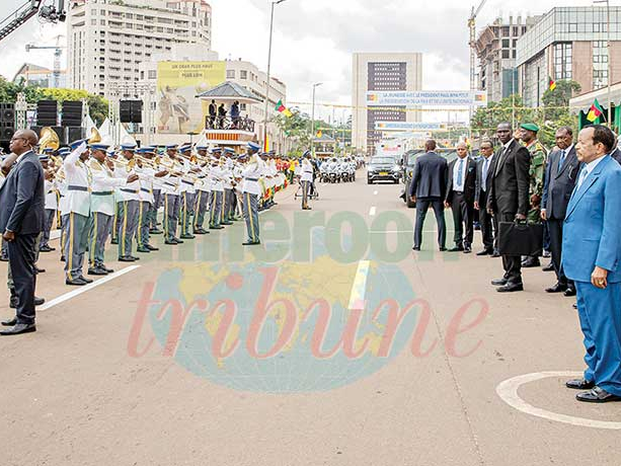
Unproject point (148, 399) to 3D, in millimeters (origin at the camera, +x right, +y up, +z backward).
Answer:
(-1128, -1159, -5566)

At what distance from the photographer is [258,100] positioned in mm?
65580

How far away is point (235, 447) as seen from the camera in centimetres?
463

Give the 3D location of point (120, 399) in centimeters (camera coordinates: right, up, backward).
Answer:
(-133, -116, -557)

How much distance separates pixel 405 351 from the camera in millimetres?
7033

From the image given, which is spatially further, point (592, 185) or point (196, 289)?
point (196, 289)

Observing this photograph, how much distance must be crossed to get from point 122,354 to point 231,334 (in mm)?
1094

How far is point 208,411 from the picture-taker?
530 centimetres

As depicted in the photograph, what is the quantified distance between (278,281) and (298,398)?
5.13 metres

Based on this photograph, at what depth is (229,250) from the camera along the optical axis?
14.6 meters

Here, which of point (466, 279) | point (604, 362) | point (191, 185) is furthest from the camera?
point (191, 185)

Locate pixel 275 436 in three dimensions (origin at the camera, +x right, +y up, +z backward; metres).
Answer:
(-0.21, -1.22, -4.83)

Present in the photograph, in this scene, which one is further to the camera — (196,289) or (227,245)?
(227,245)

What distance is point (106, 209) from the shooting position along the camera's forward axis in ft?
37.8

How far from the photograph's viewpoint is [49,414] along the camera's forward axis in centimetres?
524

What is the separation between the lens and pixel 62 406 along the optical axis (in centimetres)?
541

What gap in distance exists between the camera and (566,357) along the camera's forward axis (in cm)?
690

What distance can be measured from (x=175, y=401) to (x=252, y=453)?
1156mm

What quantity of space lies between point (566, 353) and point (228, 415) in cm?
330

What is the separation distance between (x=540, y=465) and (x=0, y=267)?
10.3 m

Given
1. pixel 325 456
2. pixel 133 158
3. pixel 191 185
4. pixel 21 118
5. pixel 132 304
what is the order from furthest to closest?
1. pixel 21 118
2. pixel 191 185
3. pixel 133 158
4. pixel 132 304
5. pixel 325 456

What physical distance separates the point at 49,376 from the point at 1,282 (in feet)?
18.0

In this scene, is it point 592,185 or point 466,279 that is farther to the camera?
point 466,279
